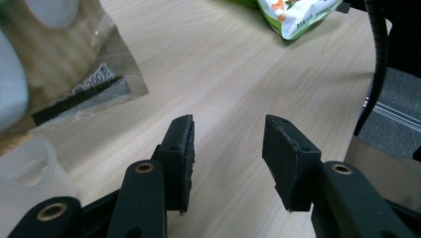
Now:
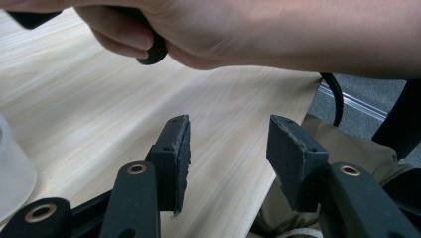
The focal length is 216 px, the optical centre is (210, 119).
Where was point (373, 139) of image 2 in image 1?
[416, 156]
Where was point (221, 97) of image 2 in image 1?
[259, 118]
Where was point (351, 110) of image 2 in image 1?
[380, 117]
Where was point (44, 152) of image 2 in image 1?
[82, 178]
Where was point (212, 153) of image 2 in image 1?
[254, 182]
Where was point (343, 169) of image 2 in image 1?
on the gripper
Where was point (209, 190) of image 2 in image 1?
[253, 226]
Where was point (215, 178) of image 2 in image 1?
[260, 211]
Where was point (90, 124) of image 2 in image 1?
[126, 148]
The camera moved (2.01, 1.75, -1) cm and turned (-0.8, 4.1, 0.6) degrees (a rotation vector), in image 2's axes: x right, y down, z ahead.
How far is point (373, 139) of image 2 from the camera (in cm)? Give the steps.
Match in image 1: (416, 156)
Lens distortion: small
Corrected for the turn = (416, 156) rotated by (0.8, -4.1, -0.6) degrees = (388, 149)
Disparity in x = 388 - 373 = 15 px
Pixels from centre = 388 - 210 = 178 px
Depth = (focal length · move right - pixels from centre · move ahead) / disparity = (216 · 2.01 - 178 · (-1)) / 15 = (434.16 - (-178)) / 15 = 612.16 / 15 = 40.8 cm
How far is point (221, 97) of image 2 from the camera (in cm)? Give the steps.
Match in image 1: (259, 118)
Lens distortion: small
Corrected for the turn = (259, 118) rotated by (0.8, -4.1, -0.6) degrees = (243, 115)
Disparity in x = 243 - 221 = 22 px
Pixels from centre = 243 - 210 = 33 px
Depth = (focal length · move right - pixels from centre · move ahead) / disparity = (216 · 2.01 - 33 · (-1)) / 22 = (434.16 - (-33)) / 22 = 467.16 / 22 = 21.2 cm
